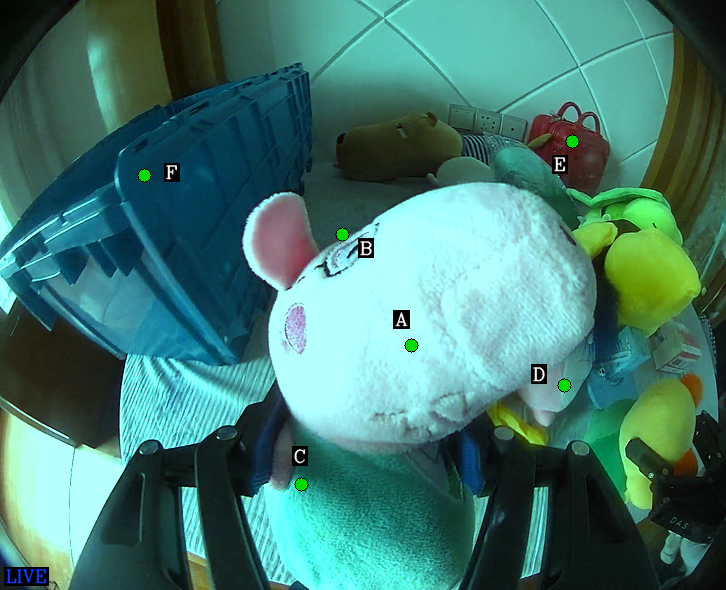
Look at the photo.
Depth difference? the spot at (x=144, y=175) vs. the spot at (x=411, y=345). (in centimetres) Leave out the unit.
4.5
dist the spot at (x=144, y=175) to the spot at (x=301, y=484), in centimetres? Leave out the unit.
17.3
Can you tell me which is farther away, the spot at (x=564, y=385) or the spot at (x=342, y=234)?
spot at (x=342, y=234)
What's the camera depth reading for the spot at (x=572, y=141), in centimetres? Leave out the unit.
44.3
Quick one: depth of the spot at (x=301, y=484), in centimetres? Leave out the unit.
7.6
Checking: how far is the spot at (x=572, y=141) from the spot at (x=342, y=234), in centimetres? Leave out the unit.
61.5
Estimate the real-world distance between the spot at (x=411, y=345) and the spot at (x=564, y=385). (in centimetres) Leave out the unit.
27.7
